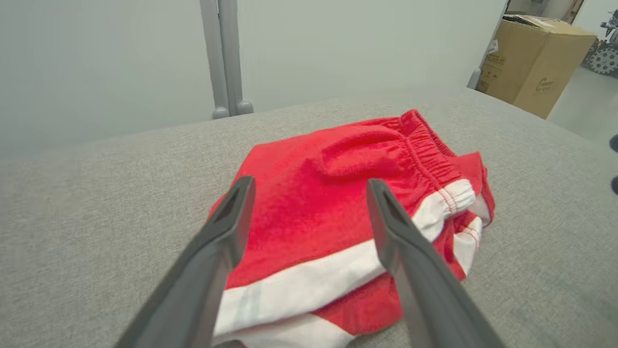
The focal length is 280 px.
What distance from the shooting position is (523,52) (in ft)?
3.084

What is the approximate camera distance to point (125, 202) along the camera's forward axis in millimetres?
219

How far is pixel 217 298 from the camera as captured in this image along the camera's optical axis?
7.0 centimetres

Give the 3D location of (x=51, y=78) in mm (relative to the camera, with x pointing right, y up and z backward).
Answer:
(-429, 160, -436)

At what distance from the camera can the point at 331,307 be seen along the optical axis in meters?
0.139

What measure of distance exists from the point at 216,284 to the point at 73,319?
0.474ft

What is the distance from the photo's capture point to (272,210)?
0.513 ft

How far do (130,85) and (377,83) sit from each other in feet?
2.099

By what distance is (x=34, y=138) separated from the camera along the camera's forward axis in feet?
1.537

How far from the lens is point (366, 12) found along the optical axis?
0.684 m

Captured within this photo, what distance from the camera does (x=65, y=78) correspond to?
447 mm

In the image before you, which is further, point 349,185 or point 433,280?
point 349,185

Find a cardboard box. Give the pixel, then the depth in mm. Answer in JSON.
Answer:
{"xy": [536, 61], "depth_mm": 923}

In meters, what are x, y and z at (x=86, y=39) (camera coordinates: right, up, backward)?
(-0.367, 0.222, -0.434)

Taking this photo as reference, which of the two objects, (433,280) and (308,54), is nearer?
(433,280)

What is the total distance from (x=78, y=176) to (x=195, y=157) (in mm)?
102

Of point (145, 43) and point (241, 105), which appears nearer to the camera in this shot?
point (145, 43)

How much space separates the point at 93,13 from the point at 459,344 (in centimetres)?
59.8
